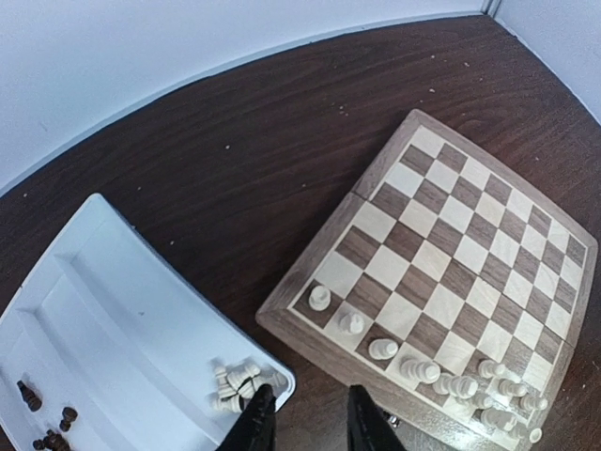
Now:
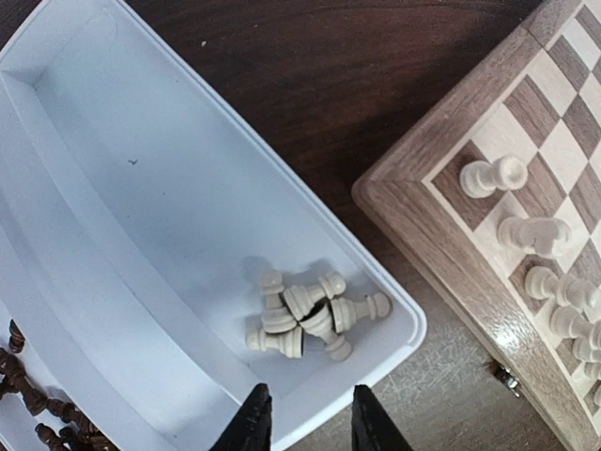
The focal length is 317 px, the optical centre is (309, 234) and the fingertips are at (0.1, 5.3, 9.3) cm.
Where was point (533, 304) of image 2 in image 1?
[381, 363]
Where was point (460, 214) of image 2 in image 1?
[313, 321]
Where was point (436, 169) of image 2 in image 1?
[294, 300]
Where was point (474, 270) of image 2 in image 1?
[329, 349]
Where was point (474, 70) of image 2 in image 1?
[315, 236]
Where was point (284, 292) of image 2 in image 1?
[227, 376]
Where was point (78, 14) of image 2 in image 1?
[93, 222]
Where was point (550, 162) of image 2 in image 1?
[375, 274]
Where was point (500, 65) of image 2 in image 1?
[332, 226]
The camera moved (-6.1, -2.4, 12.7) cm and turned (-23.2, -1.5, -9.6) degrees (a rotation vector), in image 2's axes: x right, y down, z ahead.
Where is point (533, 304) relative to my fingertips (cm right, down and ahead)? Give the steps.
In image 1: (381, 363)
Lens distortion: too large to triangulate
Depth by eye: about 13.2 cm
Right of the camera: about 11.6 cm
Down from the camera: about 3.6 cm
Offset = (right, down, depth) - fingertips = (11.6, 3.6, 13.2) - (0.1, 5.3, 9.3) = (11.5, -1.7, 3.9) cm
If I closed now, would that point be between the fingertips? no
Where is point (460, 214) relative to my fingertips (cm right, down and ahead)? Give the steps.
In image 1: (313, 321)
Lens distortion: too large to triangulate
Depth by eye: about 12.9 cm
Right of the camera: about 6.7 cm
Down from the camera: about -0.9 cm
Offset = (right, down, depth) - fingertips = (6.7, -0.9, 12.9) - (0.1, 5.3, 9.3) = (6.6, -6.2, 3.6) cm
If I closed now, would that point be between the fingertips? no
